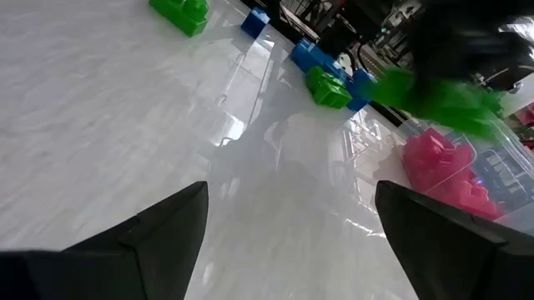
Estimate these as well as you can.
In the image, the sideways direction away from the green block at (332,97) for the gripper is left.
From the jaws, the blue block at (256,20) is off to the left as seen in the photo.
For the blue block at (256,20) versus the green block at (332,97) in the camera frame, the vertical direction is up.
